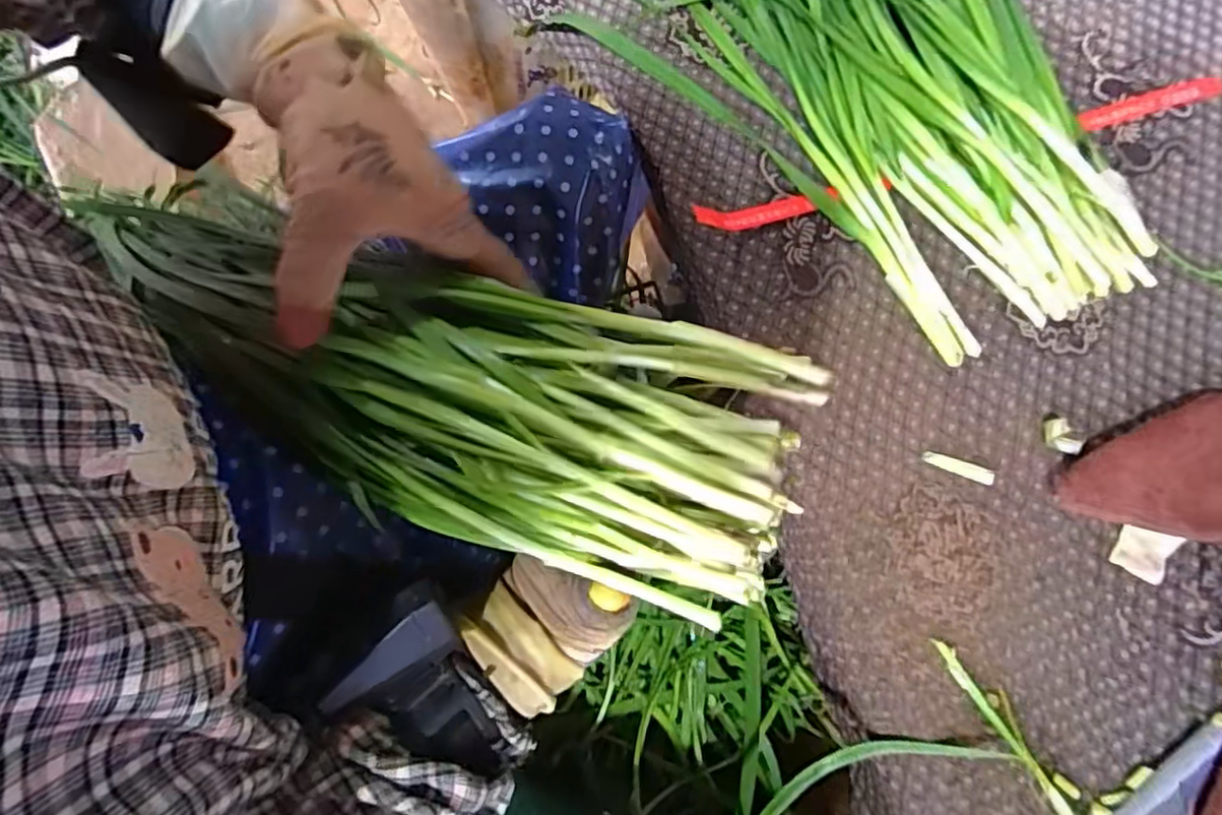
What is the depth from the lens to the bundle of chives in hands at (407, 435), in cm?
30.9
